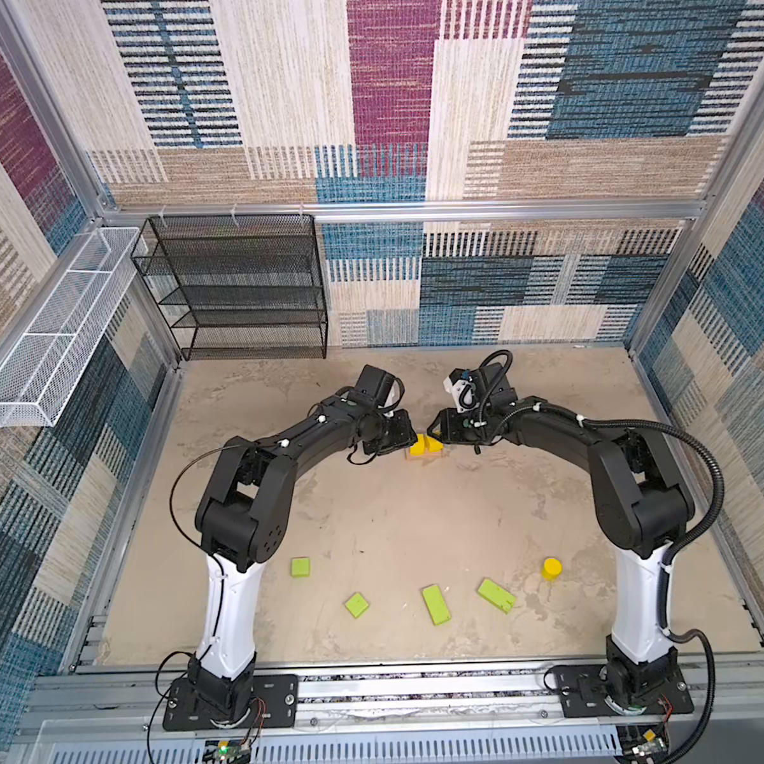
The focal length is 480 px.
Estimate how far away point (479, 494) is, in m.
0.98
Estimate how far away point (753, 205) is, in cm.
85.9
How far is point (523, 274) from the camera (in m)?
1.12
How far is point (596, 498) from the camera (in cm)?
58.8
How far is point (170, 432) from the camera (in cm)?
109.9
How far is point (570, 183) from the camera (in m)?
0.94
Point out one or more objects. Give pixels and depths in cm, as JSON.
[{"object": "small green block", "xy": [300, 566], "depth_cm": 87.3}, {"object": "black mesh wire shelf", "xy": [226, 286], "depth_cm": 112.2}, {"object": "small green block tilted", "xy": [356, 605], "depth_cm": 83.4}, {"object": "yellow cylinder block", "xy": [552, 566], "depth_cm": 85.7}]
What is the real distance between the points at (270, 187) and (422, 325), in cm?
48.3
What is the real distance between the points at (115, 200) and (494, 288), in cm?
81.6
